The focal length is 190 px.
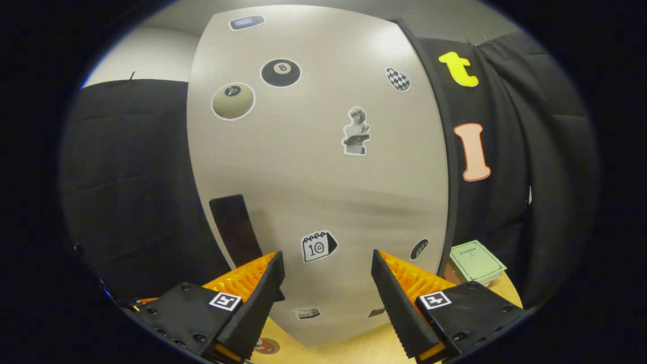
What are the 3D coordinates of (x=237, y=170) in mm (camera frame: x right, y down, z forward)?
(-87, -13, 168)

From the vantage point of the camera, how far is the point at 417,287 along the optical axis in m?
0.079

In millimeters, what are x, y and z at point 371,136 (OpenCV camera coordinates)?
(60, -65, 215)

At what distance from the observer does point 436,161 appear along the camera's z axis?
0.255 metres

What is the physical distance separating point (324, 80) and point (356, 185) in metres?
0.153

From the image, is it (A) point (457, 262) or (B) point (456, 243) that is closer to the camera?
(A) point (457, 262)

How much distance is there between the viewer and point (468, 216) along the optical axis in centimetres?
65.2

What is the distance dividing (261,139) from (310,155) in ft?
0.184

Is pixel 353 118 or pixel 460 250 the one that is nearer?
pixel 353 118

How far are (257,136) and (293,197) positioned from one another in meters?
0.083

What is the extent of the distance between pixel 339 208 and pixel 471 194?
0.807 m

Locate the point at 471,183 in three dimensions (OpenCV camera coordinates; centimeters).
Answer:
(69.6, 1.2, 63.5)

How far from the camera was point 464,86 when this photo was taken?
1.901 ft

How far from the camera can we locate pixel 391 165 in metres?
0.229

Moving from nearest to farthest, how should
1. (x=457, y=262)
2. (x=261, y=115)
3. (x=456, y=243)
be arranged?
(x=261, y=115), (x=457, y=262), (x=456, y=243)

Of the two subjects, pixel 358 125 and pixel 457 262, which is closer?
pixel 358 125

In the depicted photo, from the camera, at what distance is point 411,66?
0.738ft

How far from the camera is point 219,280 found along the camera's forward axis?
85mm

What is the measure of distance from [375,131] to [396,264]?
177 millimetres

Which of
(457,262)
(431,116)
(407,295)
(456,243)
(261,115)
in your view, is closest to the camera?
(407,295)

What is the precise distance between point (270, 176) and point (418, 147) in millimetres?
213

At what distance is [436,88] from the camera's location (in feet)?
0.776

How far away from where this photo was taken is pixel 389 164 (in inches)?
8.97
